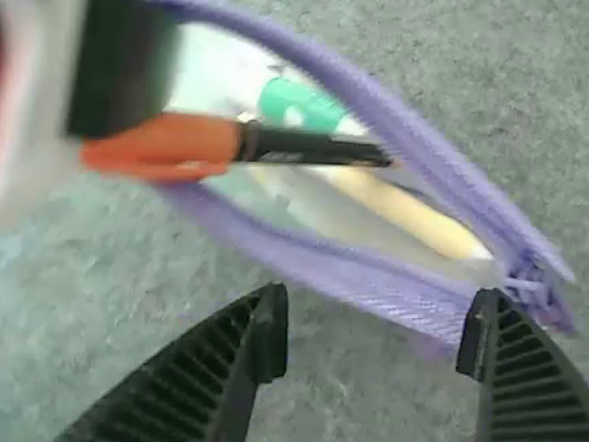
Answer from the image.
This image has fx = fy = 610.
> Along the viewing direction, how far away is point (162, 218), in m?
Looks like 0.320 m.
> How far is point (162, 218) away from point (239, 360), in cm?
It's about 22.1 cm.
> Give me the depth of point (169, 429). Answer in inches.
That's 3.6 in.
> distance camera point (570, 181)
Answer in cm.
Estimated at 33.1 cm.
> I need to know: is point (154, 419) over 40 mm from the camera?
Yes
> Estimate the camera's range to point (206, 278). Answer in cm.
Depth: 31.5 cm.
